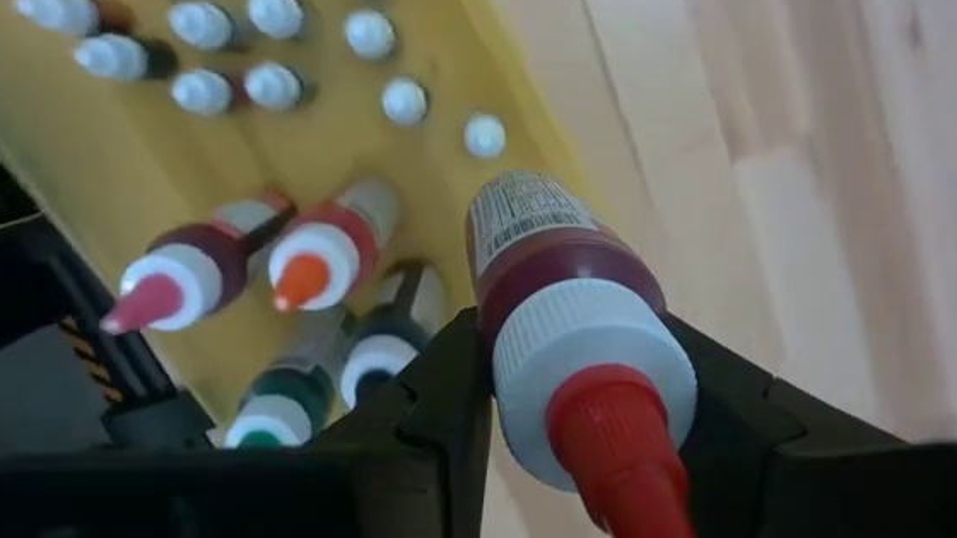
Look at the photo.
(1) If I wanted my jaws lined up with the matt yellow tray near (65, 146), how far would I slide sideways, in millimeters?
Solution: 227 left
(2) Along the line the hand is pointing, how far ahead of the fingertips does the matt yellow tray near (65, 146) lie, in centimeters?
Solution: 16.8
